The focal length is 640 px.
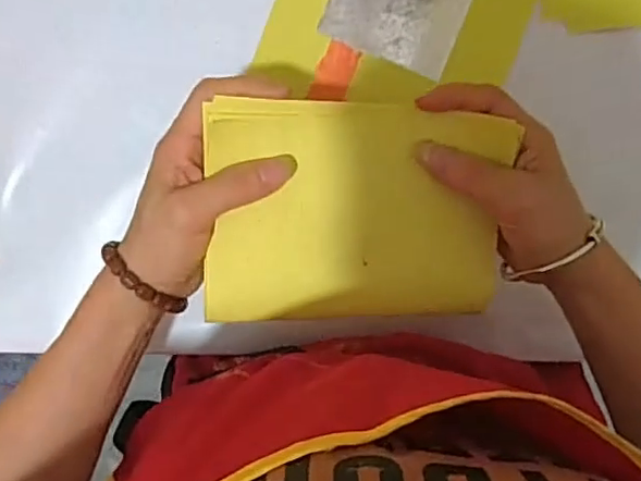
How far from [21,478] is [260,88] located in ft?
0.72

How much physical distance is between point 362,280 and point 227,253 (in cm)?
7.4

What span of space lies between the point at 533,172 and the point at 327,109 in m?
0.11

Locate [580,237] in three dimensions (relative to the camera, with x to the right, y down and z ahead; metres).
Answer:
(0.133, -0.001, 0.327)

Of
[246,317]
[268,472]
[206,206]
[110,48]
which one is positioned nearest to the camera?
[268,472]

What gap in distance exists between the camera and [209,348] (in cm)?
44.1

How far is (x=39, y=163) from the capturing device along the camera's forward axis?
43.6 centimetres

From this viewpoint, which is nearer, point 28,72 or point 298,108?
point 298,108

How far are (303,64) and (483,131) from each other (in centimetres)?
15.7

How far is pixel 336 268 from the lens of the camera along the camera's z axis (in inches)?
13.33

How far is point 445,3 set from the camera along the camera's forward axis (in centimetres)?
42.9

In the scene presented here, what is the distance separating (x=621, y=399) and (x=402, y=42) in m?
0.26

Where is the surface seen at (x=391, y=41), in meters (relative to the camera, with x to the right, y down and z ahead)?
(0.048, -0.134, 0.429)

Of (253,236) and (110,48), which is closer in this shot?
(253,236)

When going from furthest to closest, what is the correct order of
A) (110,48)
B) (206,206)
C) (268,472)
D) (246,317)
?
(110,48) > (246,317) > (206,206) > (268,472)

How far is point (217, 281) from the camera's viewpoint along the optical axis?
331 mm

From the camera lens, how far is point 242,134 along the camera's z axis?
12.50 inches

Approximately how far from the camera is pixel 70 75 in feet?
1.42

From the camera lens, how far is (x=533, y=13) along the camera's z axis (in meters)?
0.43

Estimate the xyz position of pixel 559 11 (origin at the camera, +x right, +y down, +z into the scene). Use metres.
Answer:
(0.163, -0.156, 0.435)

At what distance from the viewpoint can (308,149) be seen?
12.70 inches

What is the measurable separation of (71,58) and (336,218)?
0.23 metres

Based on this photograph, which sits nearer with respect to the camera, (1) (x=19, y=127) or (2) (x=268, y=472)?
(2) (x=268, y=472)
